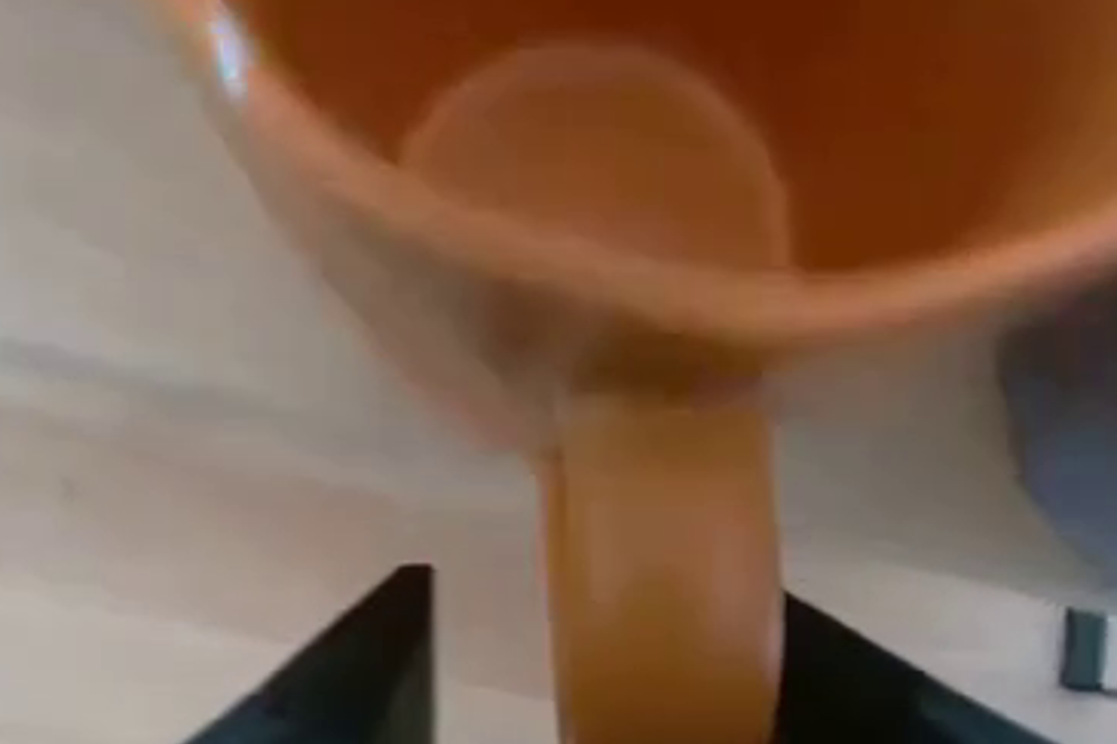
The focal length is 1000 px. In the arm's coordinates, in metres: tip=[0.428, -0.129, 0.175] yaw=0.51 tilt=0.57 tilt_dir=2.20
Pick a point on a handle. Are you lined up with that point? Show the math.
Handle: at (662, 540)
Going straight down, the gripper lands at: (558, 605)
Gap right in the picture ≈ 0.006 m
Gap up in the picture ≈ 0.002 m
Picture right, in the arm's axes = (cos(yaw), sin(yaw)) = (cos(0.51), sin(0.51)) = (0.873, 0.488)
Picture up, in the arm's axes = (-sin(yaw), cos(yaw)) = (-0.488, 0.873)
Move = gap right · picture right + gap up · picture up = 0.006 · (0.873, 0.488) + 0.002 · (-0.488, 0.873) = (0.004, 0.005) m
Goal = tip + move = (0.428, -0.129) + (0.004, 0.005) = (0.432, -0.124) m
Distance to move = √(0.004² + 0.005²) = 0.006 m
Lined up (within 0.02 m)? 0.006 < 0.02, so yes
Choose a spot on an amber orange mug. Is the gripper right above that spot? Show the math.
Amber orange mug: at (668, 136)
Going straight down, the gripper lands at: (558, 605)
Gap right in the picture ≈ 0.015 m
Gap up in the picture ≈ 0.060 m
Picture right, in the arm's axes = (cos(yaw), sin(yaw)) = (cos(0.51), sin(0.51)) = (0.873, 0.488)
Picture up, in the arm's axes = (-sin(yaw), cos(yaw)) = (-0.488, 0.873)
Move = gap right · picture right + gap up · picture up = 0.015 · (0.873, 0.488) + 0.060 · (-0.488, 0.873) = (-0.016, 0.060) m
Goal = tip + move = (0.428, -0.129) + (-0.016, 0.060) = (0.412, -0.069) m
Distance to move = √((-0.016)² + 0.060²) = 0.062 m
Lined up (within 0.02 m)? 0.062 ≥ 0.02, so no
